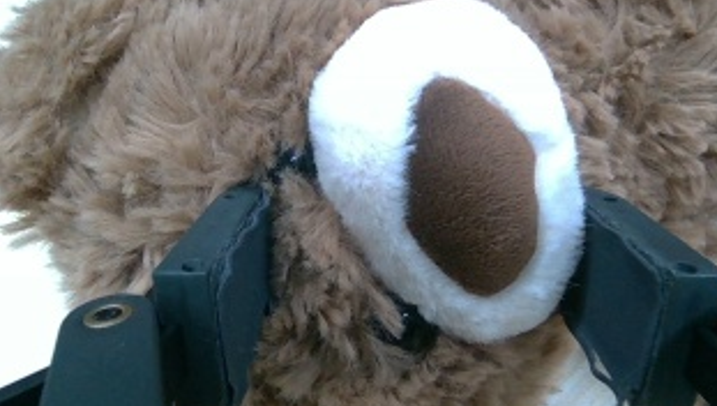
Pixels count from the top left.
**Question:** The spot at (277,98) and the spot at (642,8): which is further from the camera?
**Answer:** The spot at (642,8).

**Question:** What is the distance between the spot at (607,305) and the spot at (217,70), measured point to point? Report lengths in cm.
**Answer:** 7.7 cm.

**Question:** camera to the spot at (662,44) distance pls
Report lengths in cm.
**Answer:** 13.0 cm.

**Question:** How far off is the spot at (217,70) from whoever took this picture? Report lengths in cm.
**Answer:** 9.0 cm.

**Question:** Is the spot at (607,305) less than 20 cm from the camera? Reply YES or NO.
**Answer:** YES.

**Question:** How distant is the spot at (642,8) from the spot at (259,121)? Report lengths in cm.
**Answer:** 10.6 cm.

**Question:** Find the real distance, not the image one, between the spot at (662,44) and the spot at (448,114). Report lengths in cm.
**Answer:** 7.5 cm.

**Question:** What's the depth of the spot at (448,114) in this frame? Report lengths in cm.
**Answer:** 9.8 cm.

